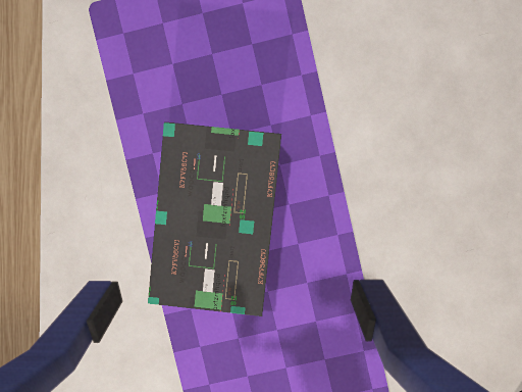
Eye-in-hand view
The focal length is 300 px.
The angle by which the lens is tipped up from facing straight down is 3 degrees.
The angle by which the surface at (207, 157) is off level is 0 degrees.
